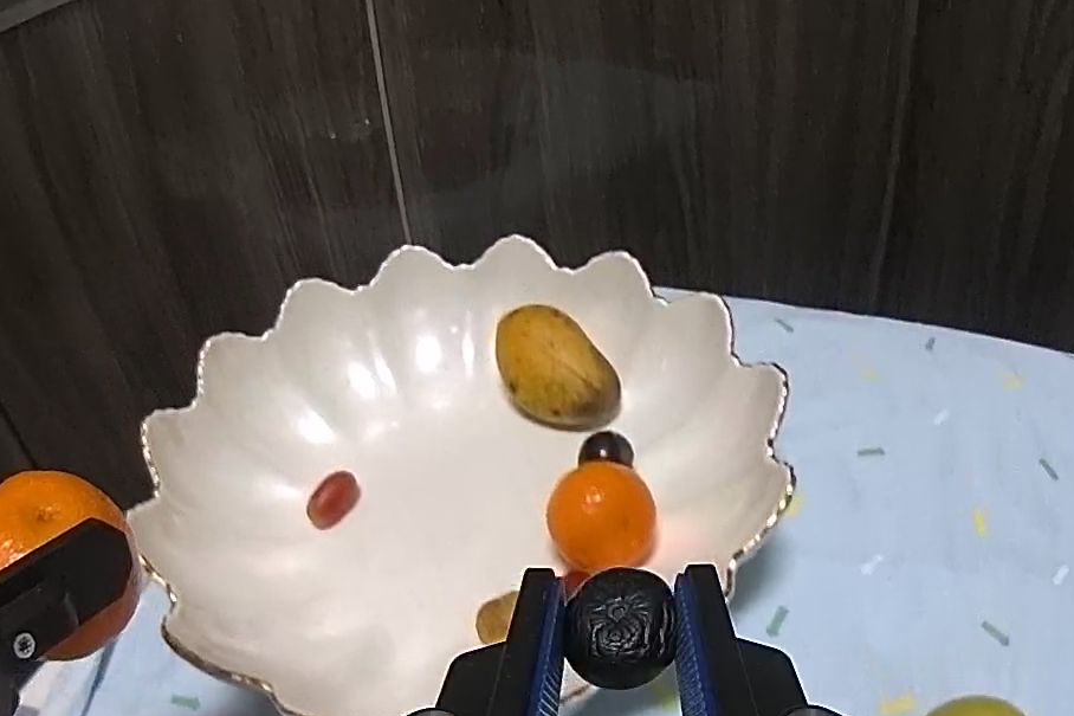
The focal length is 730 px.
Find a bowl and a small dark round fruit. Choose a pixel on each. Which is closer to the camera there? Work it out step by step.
Bowl: at (379, 380), depth ≈ 38.6 cm
Small dark round fruit: at (621, 615), depth ≈ 11.4 cm
Comparison: 11.4 < 38.6
Closer: small dark round fruit
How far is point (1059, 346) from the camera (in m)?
0.488
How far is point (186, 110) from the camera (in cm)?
40.1
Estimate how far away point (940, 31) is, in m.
0.509
